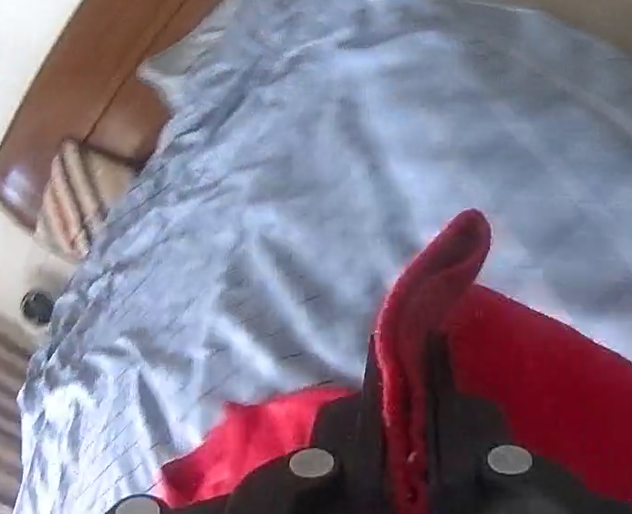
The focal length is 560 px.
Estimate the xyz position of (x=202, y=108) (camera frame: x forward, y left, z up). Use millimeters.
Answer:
(1377, 295, 371)

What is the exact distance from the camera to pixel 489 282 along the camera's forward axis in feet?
1.033

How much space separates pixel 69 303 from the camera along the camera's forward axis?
143.7 cm

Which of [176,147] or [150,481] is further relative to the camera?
[176,147]

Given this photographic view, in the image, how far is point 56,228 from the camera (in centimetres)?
185.2

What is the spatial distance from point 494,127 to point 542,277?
0.461 ft

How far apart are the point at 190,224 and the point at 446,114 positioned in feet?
2.309

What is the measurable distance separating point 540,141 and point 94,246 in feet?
4.631

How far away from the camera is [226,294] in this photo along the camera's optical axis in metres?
0.683

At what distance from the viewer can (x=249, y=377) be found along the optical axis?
1.707 ft

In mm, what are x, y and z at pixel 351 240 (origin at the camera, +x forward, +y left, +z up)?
(497, -32, 14)

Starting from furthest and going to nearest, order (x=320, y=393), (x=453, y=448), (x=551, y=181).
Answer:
(x=320, y=393) → (x=551, y=181) → (x=453, y=448)

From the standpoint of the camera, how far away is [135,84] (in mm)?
1687

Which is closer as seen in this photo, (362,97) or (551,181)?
(551,181)

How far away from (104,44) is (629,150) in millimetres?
1725

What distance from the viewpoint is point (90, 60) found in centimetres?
165.4

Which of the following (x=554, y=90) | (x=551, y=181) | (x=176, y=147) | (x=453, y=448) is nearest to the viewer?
(x=453, y=448)

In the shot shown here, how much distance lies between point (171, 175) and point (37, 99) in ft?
2.650

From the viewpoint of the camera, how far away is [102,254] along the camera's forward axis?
143.7 centimetres

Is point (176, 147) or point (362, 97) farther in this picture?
point (176, 147)

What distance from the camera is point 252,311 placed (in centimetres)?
59.0

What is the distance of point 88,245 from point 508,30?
1684 mm

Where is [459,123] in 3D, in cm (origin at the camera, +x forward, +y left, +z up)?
(42.1, -11.1, 10.4)
